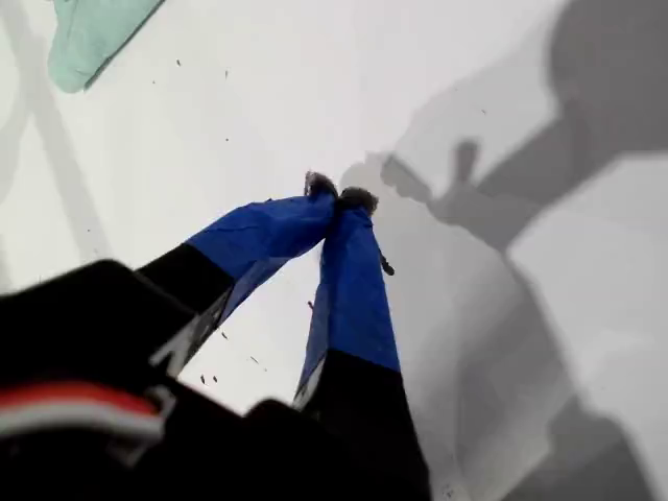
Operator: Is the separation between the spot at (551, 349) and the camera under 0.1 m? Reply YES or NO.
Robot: NO
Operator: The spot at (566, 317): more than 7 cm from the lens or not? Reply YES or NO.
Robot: YES
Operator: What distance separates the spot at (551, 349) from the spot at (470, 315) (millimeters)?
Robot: 26 mm
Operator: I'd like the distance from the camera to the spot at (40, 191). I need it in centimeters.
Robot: 33 cm
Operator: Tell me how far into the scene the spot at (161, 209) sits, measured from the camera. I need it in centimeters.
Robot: 26 cm
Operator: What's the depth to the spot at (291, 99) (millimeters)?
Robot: 201 mm
